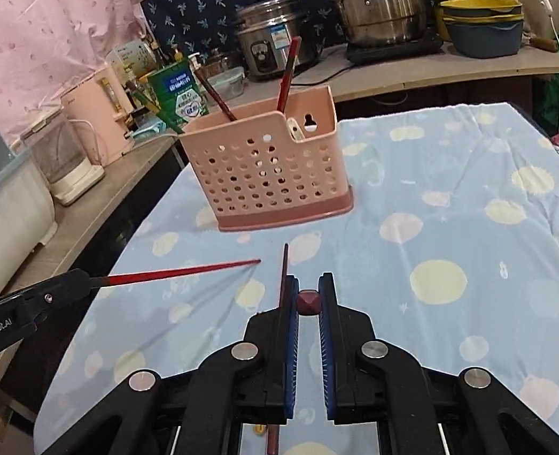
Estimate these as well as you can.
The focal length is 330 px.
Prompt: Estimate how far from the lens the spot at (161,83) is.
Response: That's 79.9 centimetres.

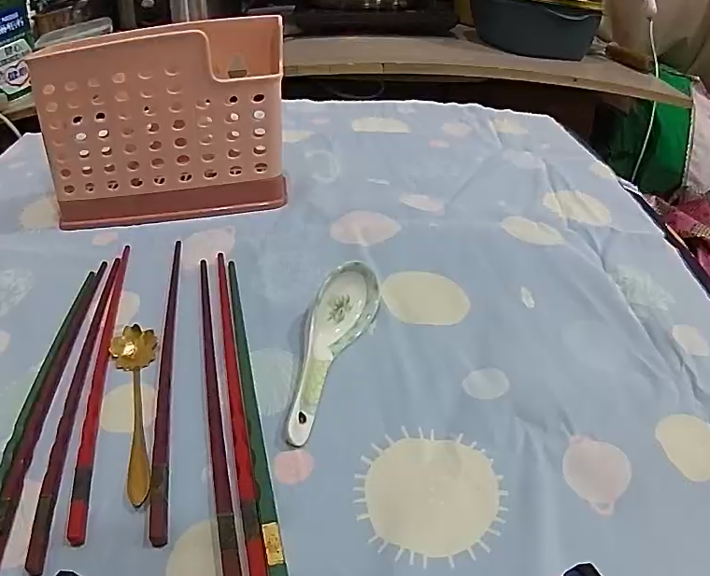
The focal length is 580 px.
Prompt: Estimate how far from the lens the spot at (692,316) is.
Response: That's 34.8 centimetres.

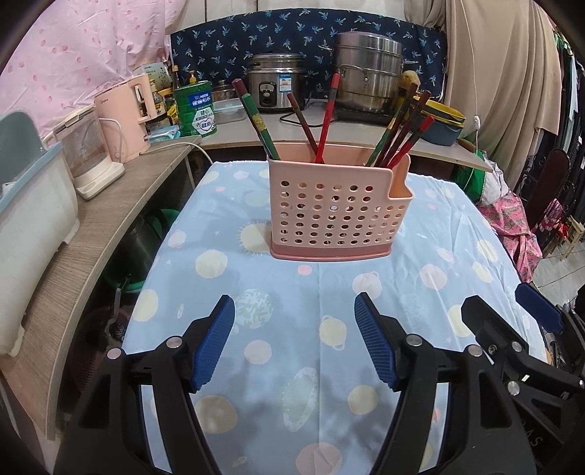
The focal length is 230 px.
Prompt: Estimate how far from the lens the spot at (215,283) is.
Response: That's 28.1 centimetres.

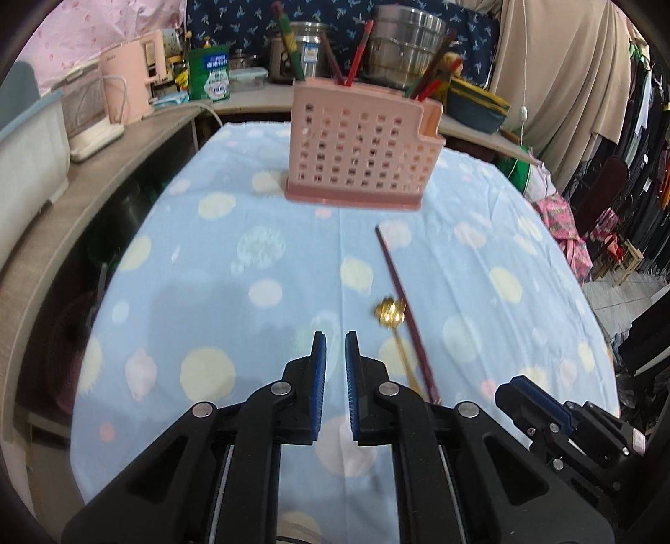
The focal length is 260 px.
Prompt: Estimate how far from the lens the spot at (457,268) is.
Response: That's 27.0 centimetres.

